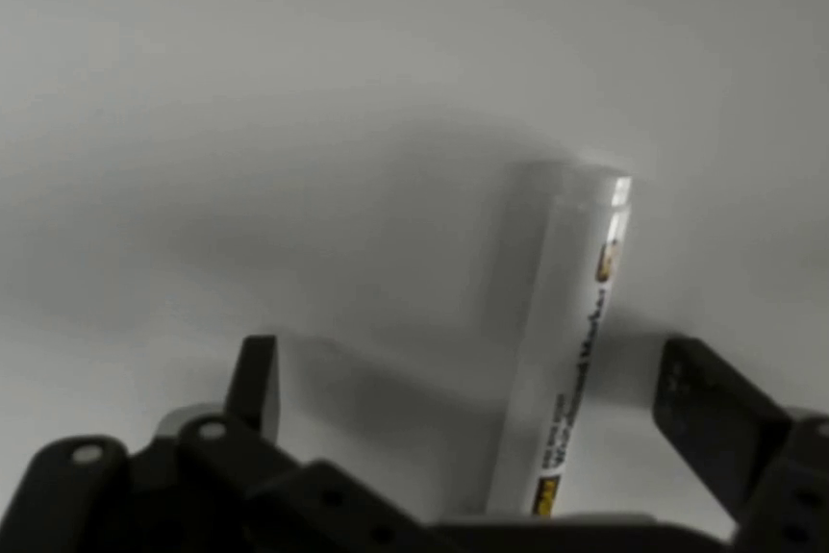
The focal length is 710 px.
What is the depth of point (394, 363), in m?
0.171
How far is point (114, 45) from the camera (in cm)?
15.1
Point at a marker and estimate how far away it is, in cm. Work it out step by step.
Position in the image: (589, 212)
Endpoints: (523, 335), (593, 349)
Apparent size = √((593 - 523)² + (349 - 335)²) = 71 px
Physical size ≈ 1.5 cm
Distance = focal length × physical size / apparent size = 710 × 1.5 / 71 = 15.0 cm
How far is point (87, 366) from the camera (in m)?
0.183
